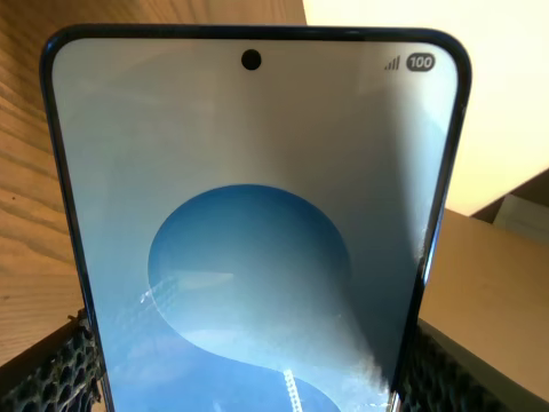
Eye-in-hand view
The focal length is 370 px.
the spot at pixel (536, 107) depth estimate (centimetres) = 43.7
the spot at pixel (406, 182) distance from viewpoint (centimetres) = 7.2
camera depth of the spot at pixel (283, 223) (centimetres) = 7.6
closest to lens, the spot at pixel (180, 255) or the spot at pixel (535, 23) = spot at pixel (180, 255)
the spot at pixel (28, 70) observed depth (centimetres) = 17.4
the spot at pixel (308, 318) depth value (centimetres) = 8.4
